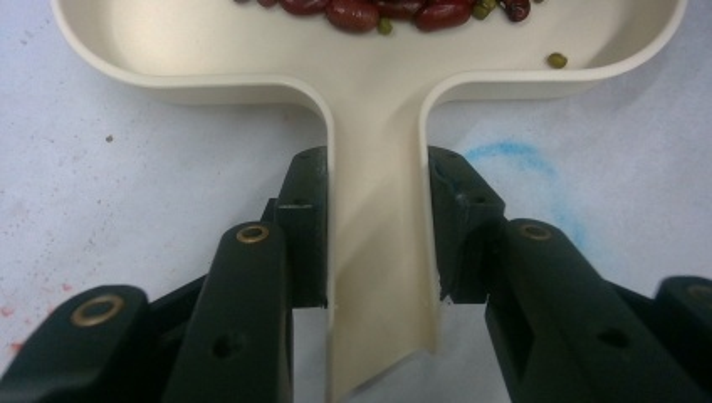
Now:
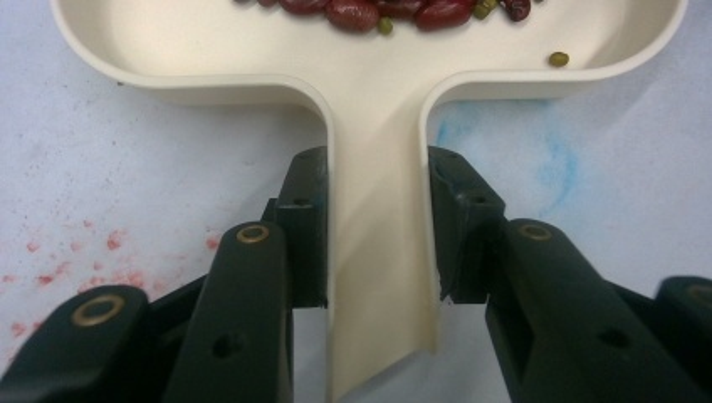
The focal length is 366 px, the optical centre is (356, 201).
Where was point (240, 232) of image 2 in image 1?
on the gripper
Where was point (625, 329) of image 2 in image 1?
on the gripper
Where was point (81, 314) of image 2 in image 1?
on the gripper
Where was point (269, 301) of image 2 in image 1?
on the gripper
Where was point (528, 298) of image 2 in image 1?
on the gripper
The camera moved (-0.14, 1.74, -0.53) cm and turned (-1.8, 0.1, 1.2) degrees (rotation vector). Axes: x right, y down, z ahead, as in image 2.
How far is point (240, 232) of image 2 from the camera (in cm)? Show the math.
Same point in image 1: it moves with the camera, so can't triangulate
Estimated depth ≈ 6.9 cm
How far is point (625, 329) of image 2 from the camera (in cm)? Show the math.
Same point in image 1: it moves with the camera, so can't triangulate
Estimated depth ≈ 4.8 cm
